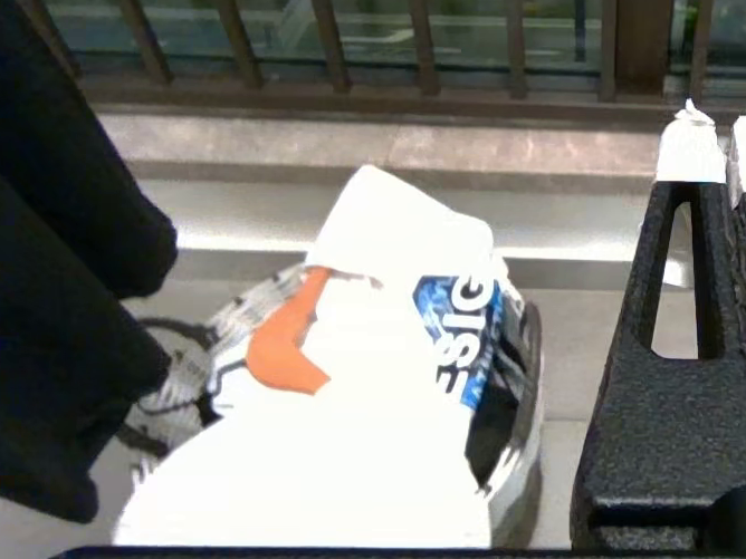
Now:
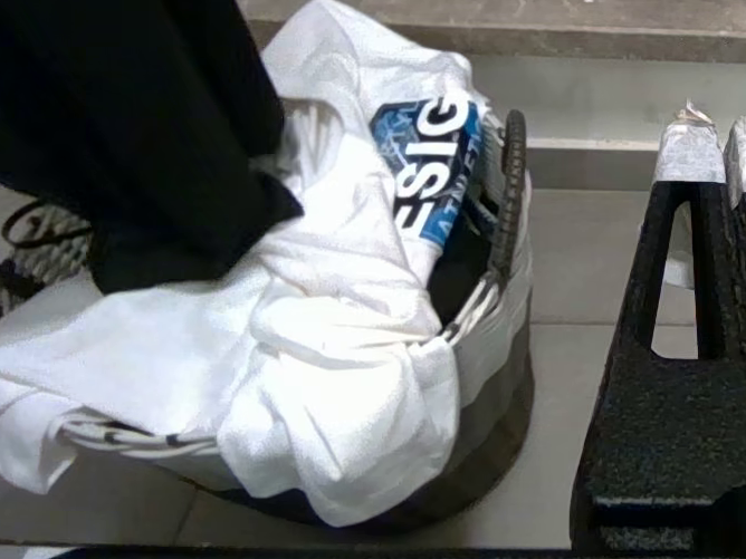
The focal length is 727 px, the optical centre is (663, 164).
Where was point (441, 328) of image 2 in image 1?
[478, 488]
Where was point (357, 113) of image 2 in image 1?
[402, 284]
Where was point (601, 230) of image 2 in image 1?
[599, 329]
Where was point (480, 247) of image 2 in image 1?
[506, 406]
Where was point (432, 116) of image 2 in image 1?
[464, 292]
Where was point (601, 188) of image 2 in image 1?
[599, 289]
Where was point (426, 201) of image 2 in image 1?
[461, 370]
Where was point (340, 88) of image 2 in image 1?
[386, 261]
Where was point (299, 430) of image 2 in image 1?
out of view
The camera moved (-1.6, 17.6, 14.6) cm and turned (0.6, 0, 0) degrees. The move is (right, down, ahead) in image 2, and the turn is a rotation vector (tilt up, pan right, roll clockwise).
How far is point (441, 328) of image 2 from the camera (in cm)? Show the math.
In image 1: (478, 488)
Lens distortion: small
With the camera's turn undone = (478, 488) rotated by (-0.6, 0, 0) degrees = (477, 497)
Parallax in y = 497 - 328 = 169 px
Pixels from centre = 497 - 164 = 333 px
Depth = (focal length × move down - pixels from centre × move ahead) / parallax = (727 × 17.6 - 333 × 14.6) / 169 = (12795.2 - 4861.8) / 169 = 7933.4 / 169 = 46.9 cm
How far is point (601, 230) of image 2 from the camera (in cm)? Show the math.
In image 1: (599, 329)
Lens distortion: small
With the camera's turn undone = (599, 329) rotated by (-0.6, 0, 0) degrees = (599, 337)
Parallax in y = 337 - 230 = 107 px
Pixels from centre = 337 - 164 = 173 px
Depth = (focal length × move down - pixels from centre × move ahead) / parallax = (727 × 17.6 - 173 × 14.6) / 107 = (12795.2 - 2525.8) / 107 = 10269.4 / 107 = 96.0 cm
